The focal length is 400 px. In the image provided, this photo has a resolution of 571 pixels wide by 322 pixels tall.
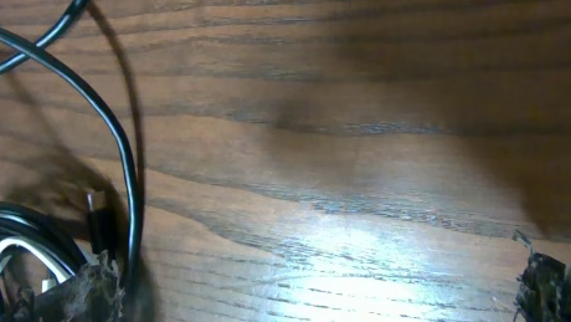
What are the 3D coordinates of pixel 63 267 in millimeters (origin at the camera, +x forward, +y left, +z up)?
(159, 85, -41)

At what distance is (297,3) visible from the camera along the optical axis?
0.126 m

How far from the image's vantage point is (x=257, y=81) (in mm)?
136

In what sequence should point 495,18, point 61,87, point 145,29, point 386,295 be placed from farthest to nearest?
point 61,87 > point 145,29 > point 386,295 > point 495,18

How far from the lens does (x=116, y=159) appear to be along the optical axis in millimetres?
168

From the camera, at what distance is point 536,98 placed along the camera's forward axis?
4.10 inches

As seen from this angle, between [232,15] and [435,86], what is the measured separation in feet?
0.231

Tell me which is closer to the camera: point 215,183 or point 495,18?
point 495,18

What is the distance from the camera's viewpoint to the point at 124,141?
0.533 feet

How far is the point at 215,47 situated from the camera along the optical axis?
0.141m

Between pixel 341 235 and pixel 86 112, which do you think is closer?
pixel 341 235

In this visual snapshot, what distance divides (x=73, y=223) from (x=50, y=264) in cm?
2.8

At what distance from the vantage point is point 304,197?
136mm

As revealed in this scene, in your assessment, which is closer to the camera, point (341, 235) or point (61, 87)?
point (341, 235)

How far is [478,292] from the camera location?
0.118 meters

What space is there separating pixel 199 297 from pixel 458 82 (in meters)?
0.124

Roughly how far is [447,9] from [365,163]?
5.0 cm

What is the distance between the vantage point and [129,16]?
153 mm

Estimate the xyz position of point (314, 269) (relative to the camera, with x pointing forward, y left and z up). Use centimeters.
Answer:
(13.9, -1.0, -3.7)

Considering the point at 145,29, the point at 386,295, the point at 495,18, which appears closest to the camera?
the point at 495,18

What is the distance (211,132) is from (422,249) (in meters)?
0.082

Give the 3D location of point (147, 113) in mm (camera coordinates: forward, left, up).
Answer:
(157, 53, 18)

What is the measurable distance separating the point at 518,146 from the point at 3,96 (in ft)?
0.692
